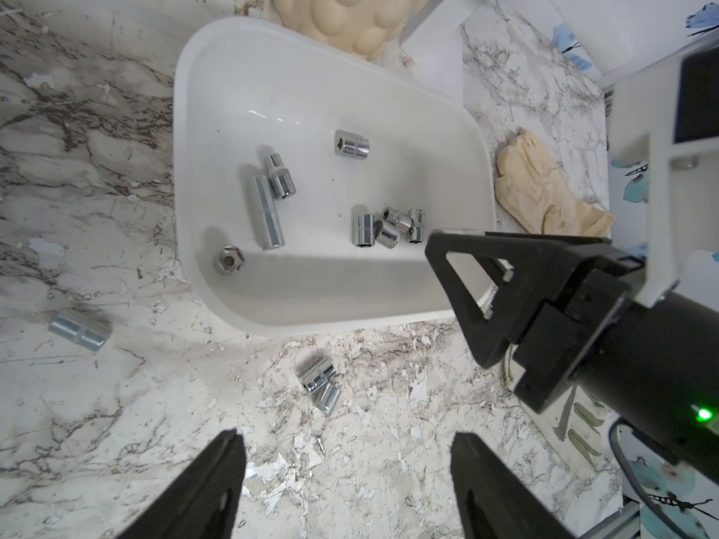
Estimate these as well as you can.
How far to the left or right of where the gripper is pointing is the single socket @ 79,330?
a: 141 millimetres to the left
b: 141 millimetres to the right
a
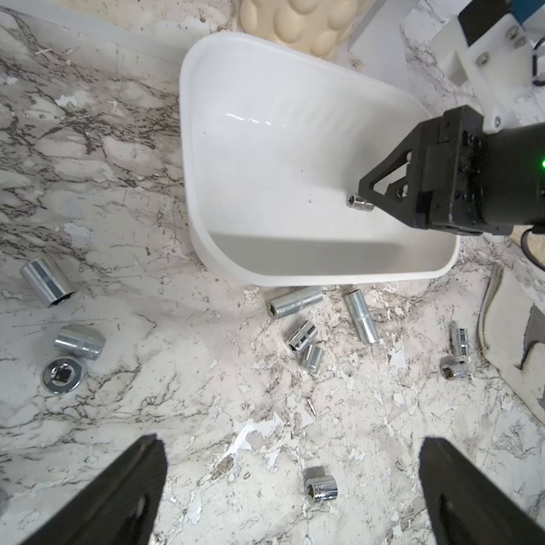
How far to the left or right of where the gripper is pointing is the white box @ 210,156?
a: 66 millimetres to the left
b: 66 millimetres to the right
a
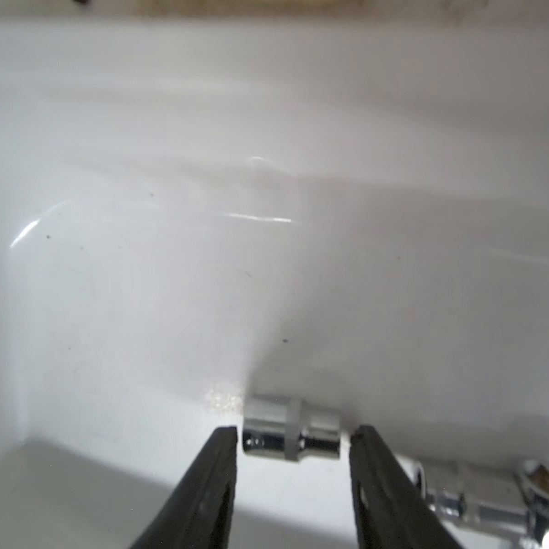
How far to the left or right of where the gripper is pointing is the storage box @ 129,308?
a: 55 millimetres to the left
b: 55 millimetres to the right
a
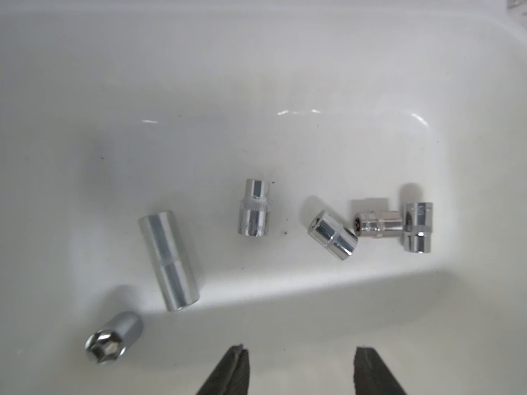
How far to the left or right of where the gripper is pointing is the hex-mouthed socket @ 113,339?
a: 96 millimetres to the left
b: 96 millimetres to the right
a
